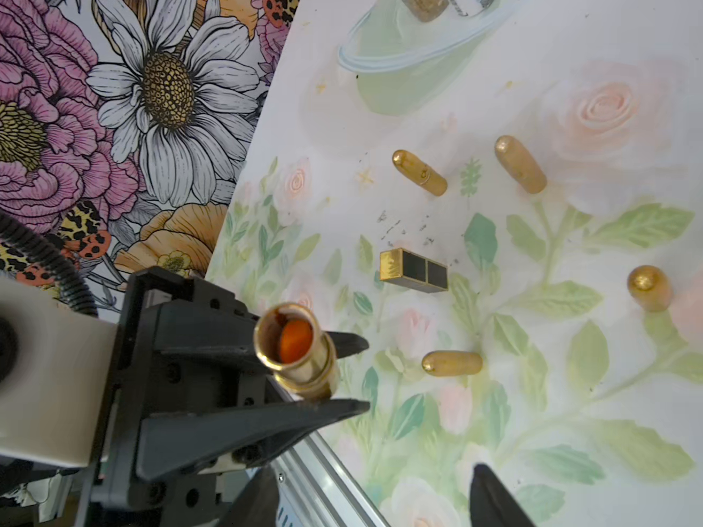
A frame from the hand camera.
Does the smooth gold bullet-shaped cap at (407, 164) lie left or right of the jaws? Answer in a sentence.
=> From the hand's current position, the smooth gold bullet-shaped cap at (407, 164) is to the right.
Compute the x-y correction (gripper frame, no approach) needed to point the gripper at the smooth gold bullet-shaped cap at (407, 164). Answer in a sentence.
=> The sideways and vertical offset from the gripper's axis to the smooth gold bullet-shaped cap at (407, 164) is 2.9 cm right and 2.9 cm up.
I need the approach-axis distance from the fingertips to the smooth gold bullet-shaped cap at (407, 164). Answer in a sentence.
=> To be level with the smooth gold bullet-shaped cap at (407, 164), the gripper must still advance 26.1 cm.
